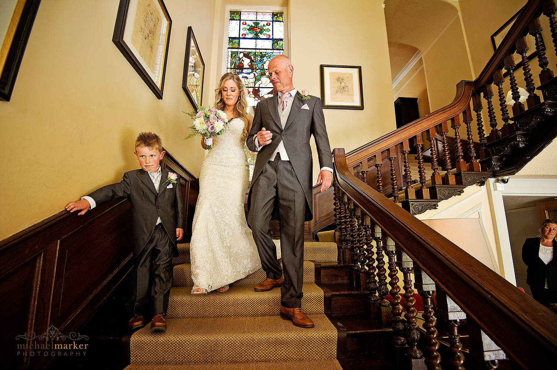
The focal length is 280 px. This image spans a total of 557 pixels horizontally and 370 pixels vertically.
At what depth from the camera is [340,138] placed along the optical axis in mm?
4586

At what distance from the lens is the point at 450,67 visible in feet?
20.0

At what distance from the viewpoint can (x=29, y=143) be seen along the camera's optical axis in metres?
1.27

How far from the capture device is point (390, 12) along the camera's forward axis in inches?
236

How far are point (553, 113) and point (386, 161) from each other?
5.94 ft

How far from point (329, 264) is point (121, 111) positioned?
1.99 meters

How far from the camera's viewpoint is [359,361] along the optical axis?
1.51 meters

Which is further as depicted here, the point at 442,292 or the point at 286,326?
the point at 286,326

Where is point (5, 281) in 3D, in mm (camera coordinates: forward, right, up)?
(1138, -1119, -396)

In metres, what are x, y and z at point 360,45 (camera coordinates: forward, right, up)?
(5.04, 1.48, 2.54)

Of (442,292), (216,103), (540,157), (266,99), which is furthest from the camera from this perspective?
(540,157)

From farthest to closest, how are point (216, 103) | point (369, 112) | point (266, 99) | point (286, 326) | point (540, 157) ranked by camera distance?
point (369, 112) → point (540, 157) → point (216, 103) → point (266, 99) → point (286, 326)

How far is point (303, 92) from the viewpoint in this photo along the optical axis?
1924 millimetres

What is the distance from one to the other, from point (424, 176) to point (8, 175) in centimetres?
322

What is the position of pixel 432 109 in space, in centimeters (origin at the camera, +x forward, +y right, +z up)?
(671, 371, 182)

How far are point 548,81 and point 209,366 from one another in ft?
12.4

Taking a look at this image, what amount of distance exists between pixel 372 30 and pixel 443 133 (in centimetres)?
307

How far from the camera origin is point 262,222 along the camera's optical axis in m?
1.84

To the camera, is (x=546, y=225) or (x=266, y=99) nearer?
(x=266, y=99)

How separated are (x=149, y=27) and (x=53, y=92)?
1334 millimetres

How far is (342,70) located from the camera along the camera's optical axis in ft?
15.9

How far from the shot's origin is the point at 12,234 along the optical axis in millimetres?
1192

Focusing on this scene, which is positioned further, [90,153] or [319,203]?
[319,203]
